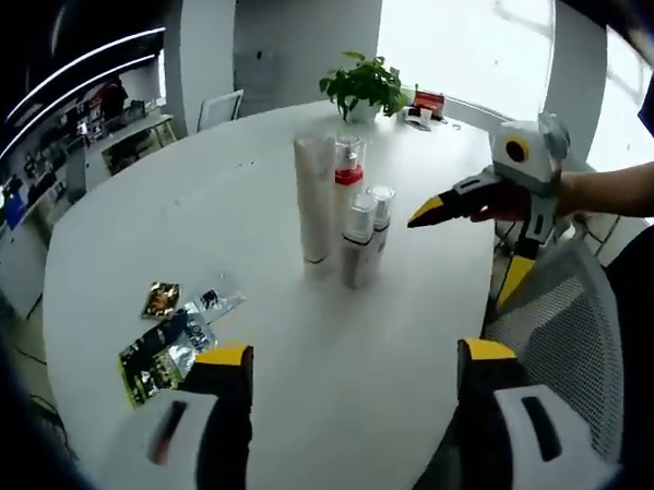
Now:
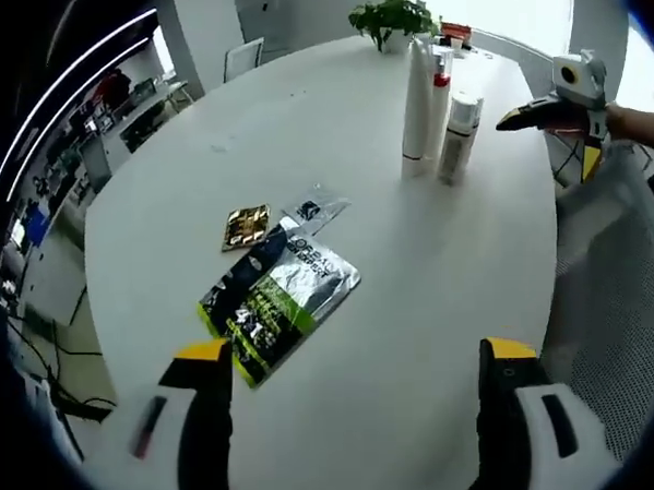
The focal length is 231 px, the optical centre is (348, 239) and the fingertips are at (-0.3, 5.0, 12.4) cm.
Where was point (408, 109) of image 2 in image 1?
[302, 213]
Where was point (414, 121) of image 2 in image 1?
[308, 226]
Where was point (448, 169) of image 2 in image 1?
[348, 275]
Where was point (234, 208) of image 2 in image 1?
[156, 281]
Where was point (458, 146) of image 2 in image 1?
[355, 254]
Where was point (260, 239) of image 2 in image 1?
[168, 315]
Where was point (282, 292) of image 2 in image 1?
[175, 367]
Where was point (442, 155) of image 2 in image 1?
[342, 260]
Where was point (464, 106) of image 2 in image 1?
[360, 213]
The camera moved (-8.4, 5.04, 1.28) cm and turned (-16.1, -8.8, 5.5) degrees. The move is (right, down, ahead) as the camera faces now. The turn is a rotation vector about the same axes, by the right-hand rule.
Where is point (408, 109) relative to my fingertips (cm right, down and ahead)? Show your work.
Match in image 1: (302, 213)
Lens distortion: too large to triangulate
Depth by eye ≈ 21.5 cm
Right of the camera ≈ 6.5 cm
Down from the camera ≈ -14.0 cm
Offset = (right, down, depth) - fingertips = (6.5, -14.0, 21.5) - (-0.3, 5.0, 12.4) = (6.8, -19.0, 9.1) cm
If I closed now, would that point be between the fingertips? no
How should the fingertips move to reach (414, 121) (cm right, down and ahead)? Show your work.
Match in image 1: (308, 226)
Lens distortion: too large to triangulate
Depth by eye ≈ 22.4 cm
Right of the camera ≈ 7.3 cm
Down from the camera ≈ -13.0 cm
Offset = (right, down, depth) - fingertips = (7.3, -13.0, 22.4) - (-0.3, 5.0, 12.4) = (7.6, -18.0, 10.0) cm
If I closed now, would that point be between the fingertips? no
